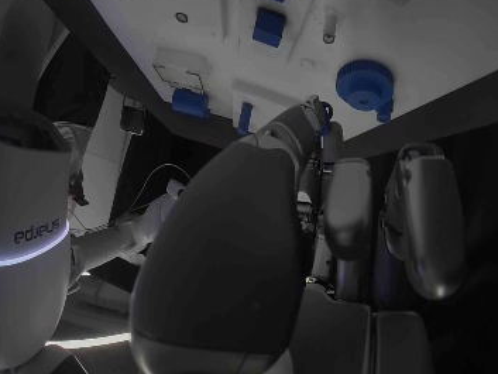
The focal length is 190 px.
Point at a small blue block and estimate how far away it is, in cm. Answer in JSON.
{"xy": [270, 26], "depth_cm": 12.8}
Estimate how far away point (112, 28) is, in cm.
17.5
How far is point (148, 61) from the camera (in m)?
0.242
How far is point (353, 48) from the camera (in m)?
0.148
